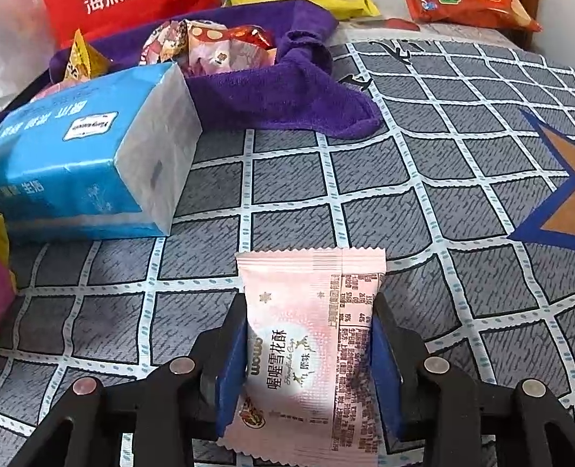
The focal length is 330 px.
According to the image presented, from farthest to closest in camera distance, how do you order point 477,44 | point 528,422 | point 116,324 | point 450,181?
1. point 477,44
2. point 450,181
3. point 116,324
4. point 528,422

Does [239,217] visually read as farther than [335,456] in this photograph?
Yes

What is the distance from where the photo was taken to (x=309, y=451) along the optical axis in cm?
8.7

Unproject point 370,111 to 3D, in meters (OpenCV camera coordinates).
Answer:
(0.049, -0.073, 0.186)

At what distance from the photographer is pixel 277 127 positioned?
19.6 cm

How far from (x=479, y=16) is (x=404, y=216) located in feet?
1.228

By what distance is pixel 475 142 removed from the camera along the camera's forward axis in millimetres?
169

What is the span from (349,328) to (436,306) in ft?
0.130

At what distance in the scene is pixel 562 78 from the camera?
221 millimetres

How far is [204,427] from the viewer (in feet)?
0.216

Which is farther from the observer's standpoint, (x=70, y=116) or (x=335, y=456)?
(x=70, y=116)

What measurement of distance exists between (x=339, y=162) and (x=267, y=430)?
13.2cm

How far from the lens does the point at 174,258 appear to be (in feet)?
0.480

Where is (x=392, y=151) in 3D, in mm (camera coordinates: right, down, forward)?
(56, -44, 169)

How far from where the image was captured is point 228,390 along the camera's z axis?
0.080 metres

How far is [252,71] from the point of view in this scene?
17.2cm

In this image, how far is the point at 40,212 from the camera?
0.137 meters

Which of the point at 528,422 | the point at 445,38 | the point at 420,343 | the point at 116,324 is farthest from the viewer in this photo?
the point at 445,38

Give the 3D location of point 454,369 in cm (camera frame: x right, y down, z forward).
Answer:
(4.0, 3.4, 7.0)

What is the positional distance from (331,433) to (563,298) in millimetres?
107

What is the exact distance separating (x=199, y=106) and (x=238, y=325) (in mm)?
142

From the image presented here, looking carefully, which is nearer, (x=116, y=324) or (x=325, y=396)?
(x=325, y=396)

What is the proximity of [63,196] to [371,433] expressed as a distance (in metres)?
0.154
